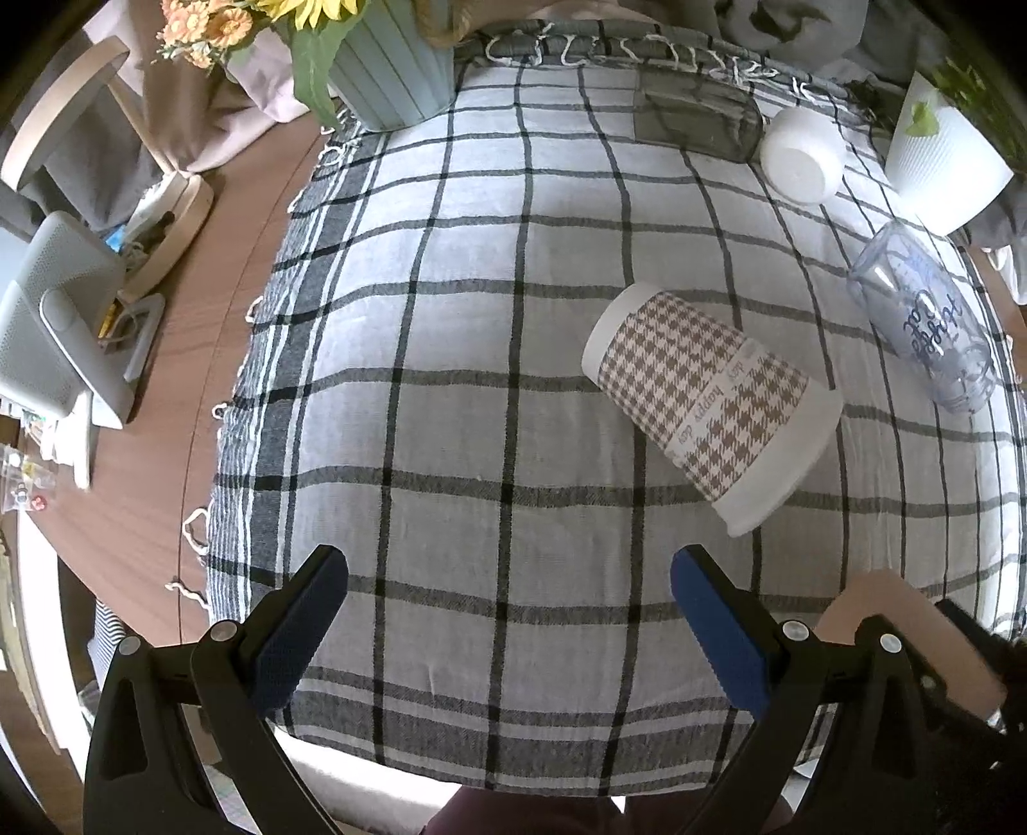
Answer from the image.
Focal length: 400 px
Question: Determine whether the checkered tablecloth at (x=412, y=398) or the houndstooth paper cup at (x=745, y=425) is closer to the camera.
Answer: The houndstooth paper cup

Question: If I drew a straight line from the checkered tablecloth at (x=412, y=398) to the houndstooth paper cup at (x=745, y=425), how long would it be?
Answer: Approx. 6in

